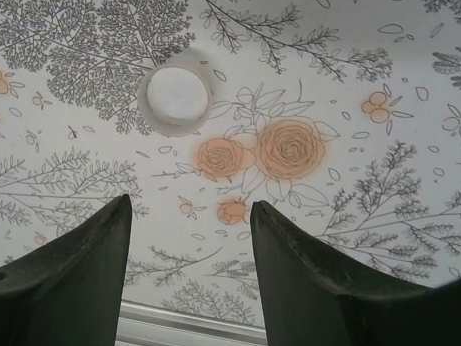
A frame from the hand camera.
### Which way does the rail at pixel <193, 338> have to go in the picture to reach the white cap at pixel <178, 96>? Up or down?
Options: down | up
up

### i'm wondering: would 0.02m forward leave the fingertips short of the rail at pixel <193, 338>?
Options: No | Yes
No

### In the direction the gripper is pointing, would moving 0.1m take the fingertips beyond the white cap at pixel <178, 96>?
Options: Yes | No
Yes

